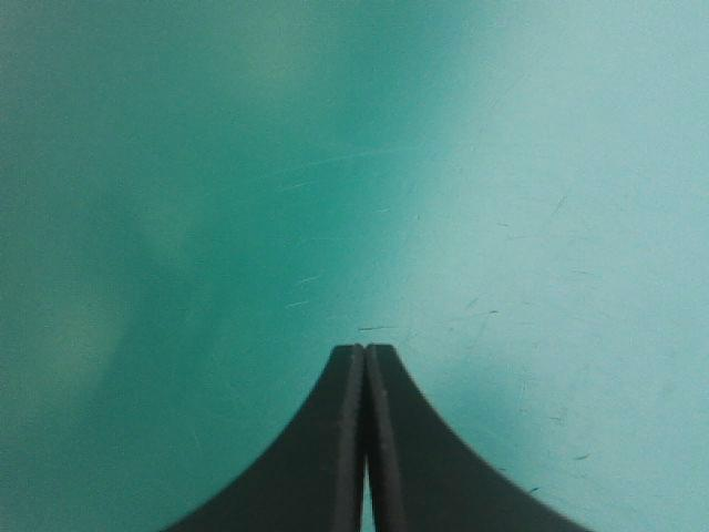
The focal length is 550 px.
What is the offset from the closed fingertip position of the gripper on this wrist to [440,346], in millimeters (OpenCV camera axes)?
(53, 34, 217)

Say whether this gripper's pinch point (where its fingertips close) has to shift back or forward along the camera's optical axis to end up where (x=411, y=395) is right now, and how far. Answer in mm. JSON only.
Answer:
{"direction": "back", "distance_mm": 27}

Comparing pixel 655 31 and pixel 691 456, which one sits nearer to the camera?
pixel 691 456

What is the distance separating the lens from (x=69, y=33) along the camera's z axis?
0.455 metres

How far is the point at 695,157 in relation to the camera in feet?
1.102

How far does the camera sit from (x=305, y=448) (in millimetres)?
79

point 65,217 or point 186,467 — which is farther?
point 65,217

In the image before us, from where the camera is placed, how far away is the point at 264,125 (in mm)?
401

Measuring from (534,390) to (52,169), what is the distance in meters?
0.382

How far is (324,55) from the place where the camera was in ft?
1.330

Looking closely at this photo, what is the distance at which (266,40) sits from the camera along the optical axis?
0.418m

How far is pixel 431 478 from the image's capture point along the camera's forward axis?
0.230 ft

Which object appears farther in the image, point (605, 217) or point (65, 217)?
point (65, 217)

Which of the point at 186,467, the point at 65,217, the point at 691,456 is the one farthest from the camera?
the point at 65,217

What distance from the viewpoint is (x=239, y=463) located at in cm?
34.7

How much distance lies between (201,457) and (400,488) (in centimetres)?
32.1

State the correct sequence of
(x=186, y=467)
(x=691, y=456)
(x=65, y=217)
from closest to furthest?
(x=691, y=456)
(x=186, y=467)
(x=65, y=217)

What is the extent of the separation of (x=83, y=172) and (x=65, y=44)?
117 mm

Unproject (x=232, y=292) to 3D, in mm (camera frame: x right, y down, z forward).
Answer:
(-83, 35, 375)

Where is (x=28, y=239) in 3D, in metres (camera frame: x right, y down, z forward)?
(-0.245, 0.000, 0.416)

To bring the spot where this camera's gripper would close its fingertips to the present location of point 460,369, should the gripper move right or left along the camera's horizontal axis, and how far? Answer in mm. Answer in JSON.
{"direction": "right", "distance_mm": 64}

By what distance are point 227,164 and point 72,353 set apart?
0.171m

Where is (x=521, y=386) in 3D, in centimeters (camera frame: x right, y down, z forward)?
(9.9, 8.6, 32.5)

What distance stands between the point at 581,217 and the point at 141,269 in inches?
11.77

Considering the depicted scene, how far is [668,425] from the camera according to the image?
12.01 inches

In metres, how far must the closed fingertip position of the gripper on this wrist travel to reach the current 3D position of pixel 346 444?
0.042

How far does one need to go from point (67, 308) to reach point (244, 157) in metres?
0.167
